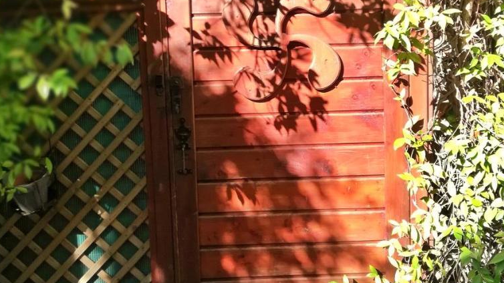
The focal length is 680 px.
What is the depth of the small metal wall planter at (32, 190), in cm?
272.3
